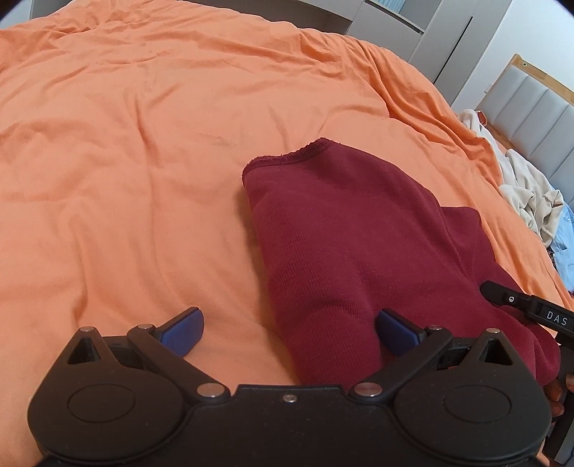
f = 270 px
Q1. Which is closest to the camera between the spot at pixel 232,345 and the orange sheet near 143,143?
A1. The spot at pixel 232,345.

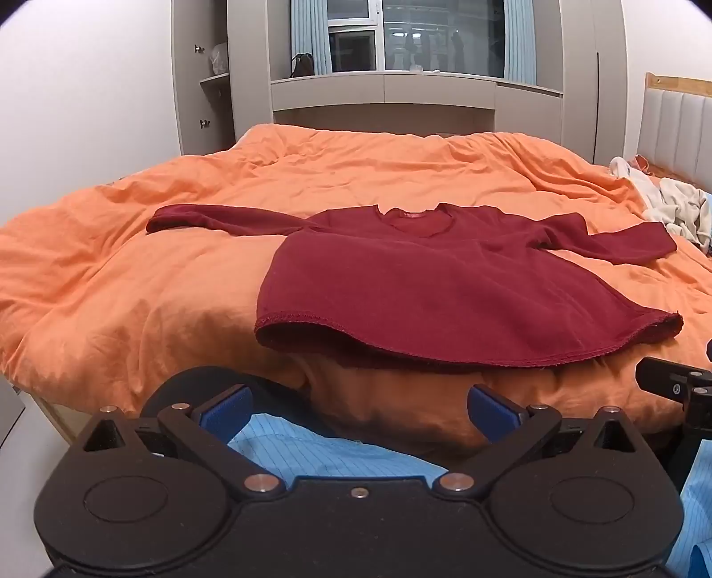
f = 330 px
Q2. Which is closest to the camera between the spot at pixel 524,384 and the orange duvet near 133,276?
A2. The spot at pixel 524,384.

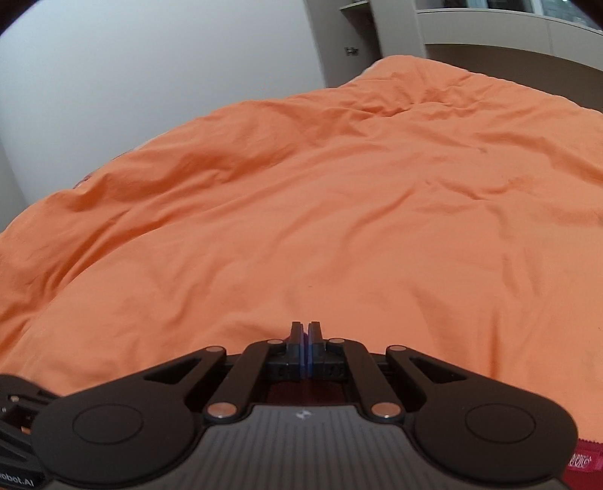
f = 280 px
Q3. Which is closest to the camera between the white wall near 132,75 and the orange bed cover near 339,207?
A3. The orange bed cover.

